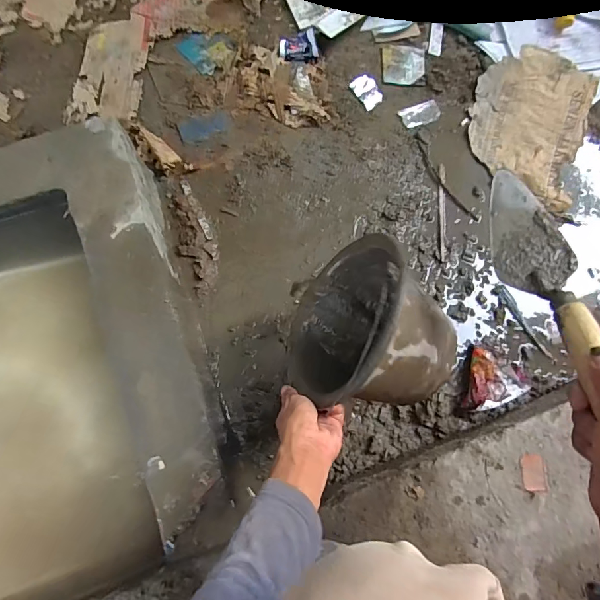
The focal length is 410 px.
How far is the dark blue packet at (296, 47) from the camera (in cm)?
96.9
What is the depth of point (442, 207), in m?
0.928
